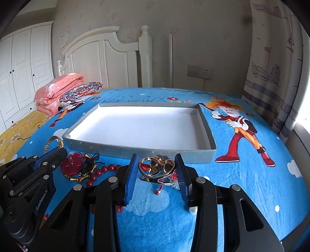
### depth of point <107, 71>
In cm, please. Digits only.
94.7

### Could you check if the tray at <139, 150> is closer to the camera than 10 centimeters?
Nope.

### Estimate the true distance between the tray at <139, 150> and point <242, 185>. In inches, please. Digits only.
6.8

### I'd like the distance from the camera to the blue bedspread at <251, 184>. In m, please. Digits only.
0.129

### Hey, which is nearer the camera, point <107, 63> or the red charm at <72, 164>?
red charm at <72, 164>

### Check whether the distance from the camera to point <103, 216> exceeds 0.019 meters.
Yep.

